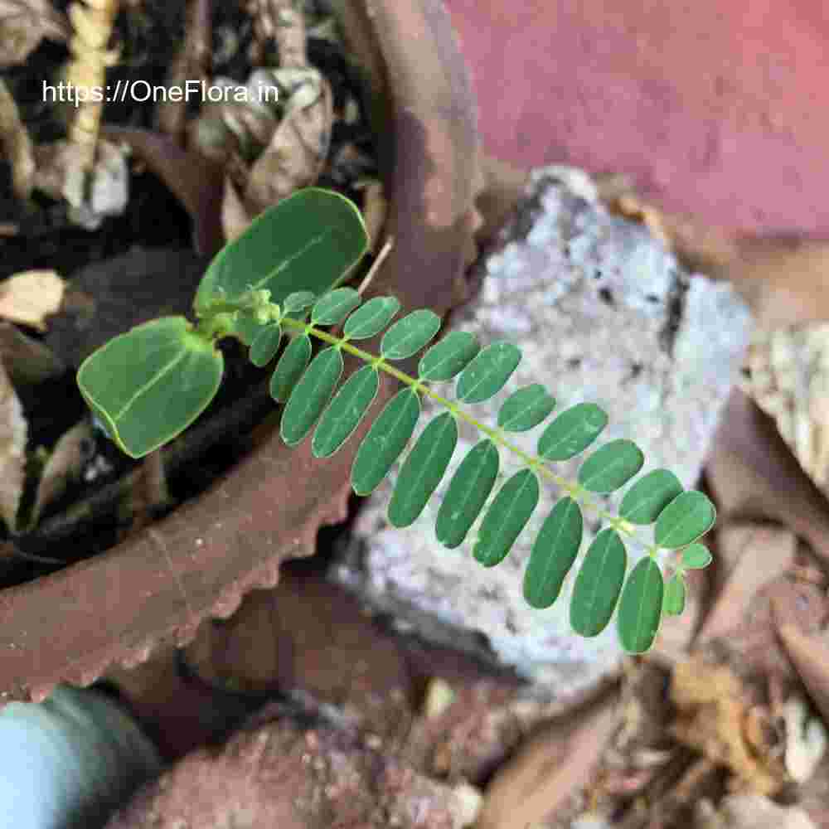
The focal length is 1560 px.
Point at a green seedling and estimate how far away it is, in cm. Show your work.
Location: (332, 412)
Edges: (197, 302), (700, 566)
Span in pixels = sqrt((700 - 197)^2 + (566 - 302)^2) = 568 px
Real span ≈ 8.0 cm
Depth = focal length * real span / span in pixels = 1560 * 8.0 / 568 = 22.0 cm
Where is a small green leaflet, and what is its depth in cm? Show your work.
Location: (289, 250)
Edges: (196, 292), (361, 217)
Span in pixels = sqrt((361 - 196)^2 + (292 - 217)^2) = 181 px
Real span ≈ 2.8 cm
Depth = focal length * real span / span in pixels = 1560 * 2.8 / 181 = 24.1 cm
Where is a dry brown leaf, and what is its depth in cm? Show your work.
Location: (294, 145)
Edges: (259, 211), (327, 82)
Span in pixels = sqrt((327 - 259)^2 + (211 - 82)^2) = 146 px
Real span ≈ 2.5 cm
Depth = focal length * real span / span in pixels = 1560 * 2.5 / 146 = 26.7 cm
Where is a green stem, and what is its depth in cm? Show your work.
Location: (479, 426)
Edges: (283, 317), (658, 549)
Span in pixels = sqrt((658 - 283)^2 + (549 - 317)^2) = 441 px
Real span ≈ 6.0 cm
Depth = focal length * real span / span in pixels = 1560 * 6.0 / 441 = 21.2 cm
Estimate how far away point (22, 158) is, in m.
0.275
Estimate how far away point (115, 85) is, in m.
0.287
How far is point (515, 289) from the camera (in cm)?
28.7
